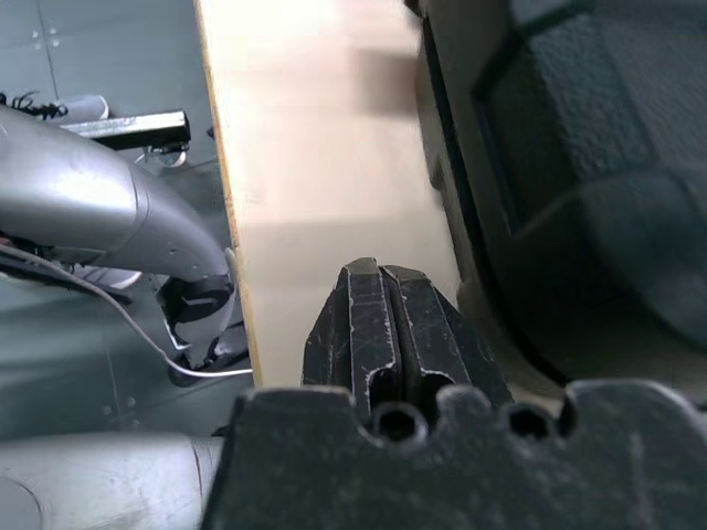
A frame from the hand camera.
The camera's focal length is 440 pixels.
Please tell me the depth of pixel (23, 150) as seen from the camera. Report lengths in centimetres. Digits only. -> 29.7
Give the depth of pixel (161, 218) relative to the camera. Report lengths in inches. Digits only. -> 15.5
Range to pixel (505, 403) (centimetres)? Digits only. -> 6.4
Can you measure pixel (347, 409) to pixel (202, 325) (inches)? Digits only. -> 21.4
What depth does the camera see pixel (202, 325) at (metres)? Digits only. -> 0.567
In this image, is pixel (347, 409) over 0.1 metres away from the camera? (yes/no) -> No
